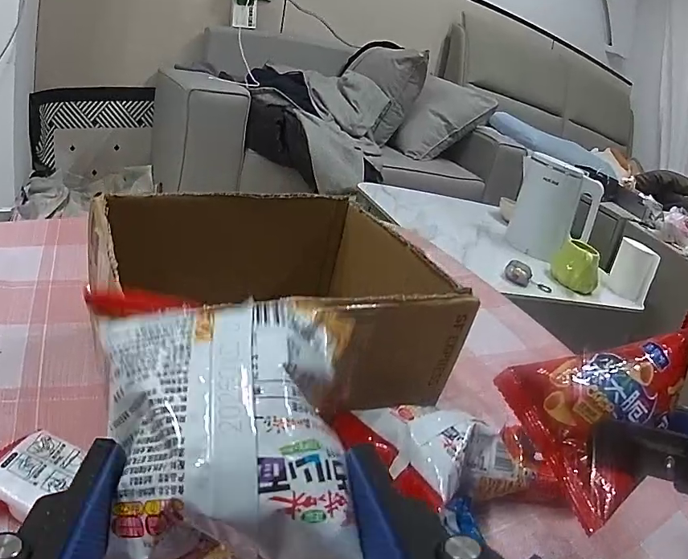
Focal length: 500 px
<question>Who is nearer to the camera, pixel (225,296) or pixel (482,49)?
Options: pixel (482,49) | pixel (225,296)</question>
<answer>pixel (225,296)</answer>
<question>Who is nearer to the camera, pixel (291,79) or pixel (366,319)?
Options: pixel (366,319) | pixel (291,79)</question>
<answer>pixel (366,319)</answer>
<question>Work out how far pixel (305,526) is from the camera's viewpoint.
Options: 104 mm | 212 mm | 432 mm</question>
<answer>104 mm</answer>
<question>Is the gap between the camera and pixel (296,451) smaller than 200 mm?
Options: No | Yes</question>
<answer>Yes</answer>
